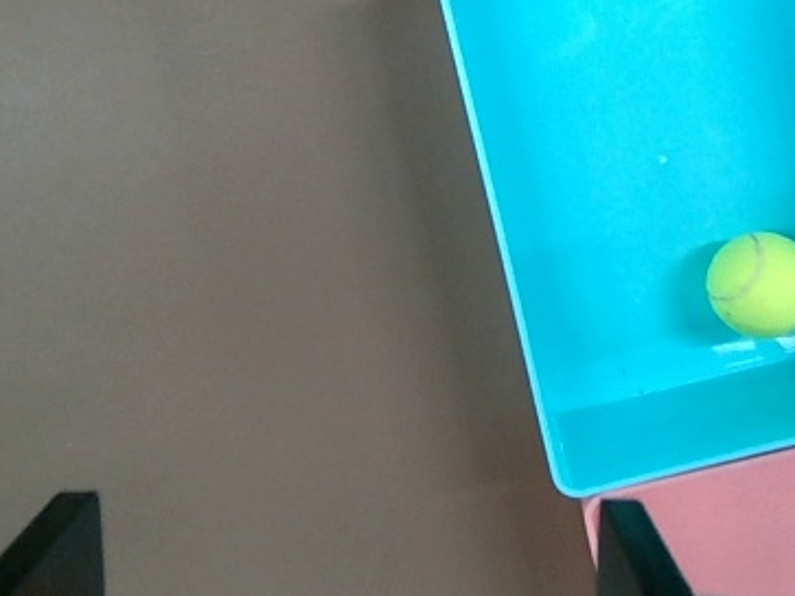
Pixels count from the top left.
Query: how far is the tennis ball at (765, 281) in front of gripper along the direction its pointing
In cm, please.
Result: 33.2
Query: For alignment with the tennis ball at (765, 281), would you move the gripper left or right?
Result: right
